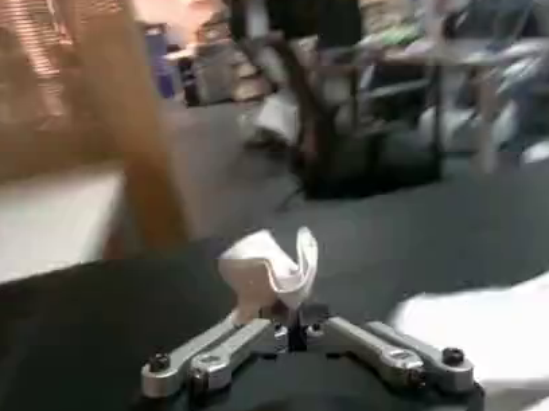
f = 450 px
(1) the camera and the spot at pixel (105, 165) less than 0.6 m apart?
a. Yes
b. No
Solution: b.
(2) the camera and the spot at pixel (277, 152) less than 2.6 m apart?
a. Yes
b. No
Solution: b.
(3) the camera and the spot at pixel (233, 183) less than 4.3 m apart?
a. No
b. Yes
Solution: b.
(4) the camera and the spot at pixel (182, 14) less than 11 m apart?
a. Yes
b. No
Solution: a.
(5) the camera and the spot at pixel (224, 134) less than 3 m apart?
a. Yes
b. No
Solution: b.
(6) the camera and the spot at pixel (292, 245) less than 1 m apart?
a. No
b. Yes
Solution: b.
